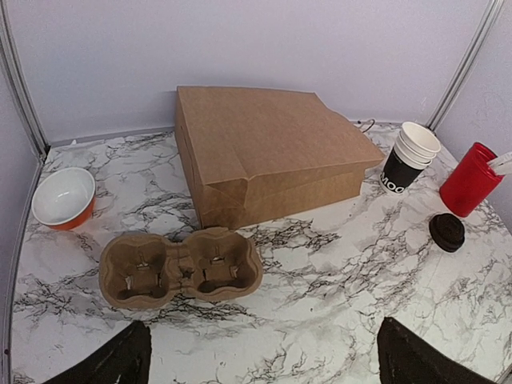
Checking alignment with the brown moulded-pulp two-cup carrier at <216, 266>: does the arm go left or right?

Left

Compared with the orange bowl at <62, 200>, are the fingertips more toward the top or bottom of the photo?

Bottom

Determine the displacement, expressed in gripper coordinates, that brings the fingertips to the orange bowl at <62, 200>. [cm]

Left 33.7 centimetres / down 7.3 centimetres / forward 27.4 centimetres

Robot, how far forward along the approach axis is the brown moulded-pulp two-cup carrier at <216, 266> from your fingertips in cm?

~23.9 centimetres

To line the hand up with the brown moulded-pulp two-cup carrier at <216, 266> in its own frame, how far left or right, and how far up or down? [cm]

Left 6.6 centimetres / down 16.0 centimetres

